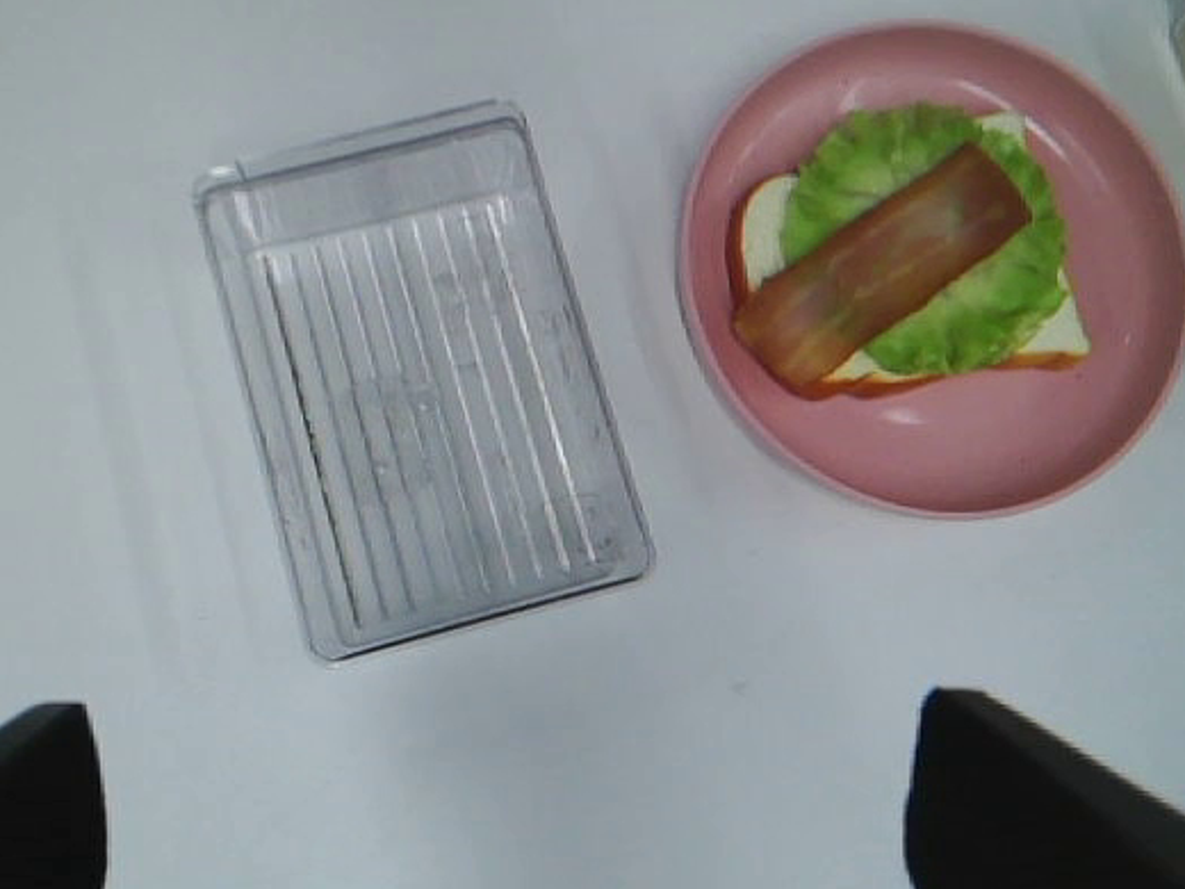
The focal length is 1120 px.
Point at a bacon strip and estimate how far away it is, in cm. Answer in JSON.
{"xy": [880, 267], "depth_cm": 45.3}
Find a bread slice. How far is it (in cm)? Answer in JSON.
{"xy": [1058, 345], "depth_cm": 46.1}
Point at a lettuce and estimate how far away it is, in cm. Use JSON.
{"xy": [987, 313], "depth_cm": 45.8}
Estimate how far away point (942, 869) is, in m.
0.11
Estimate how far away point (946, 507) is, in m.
0.46
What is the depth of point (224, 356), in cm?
47.2
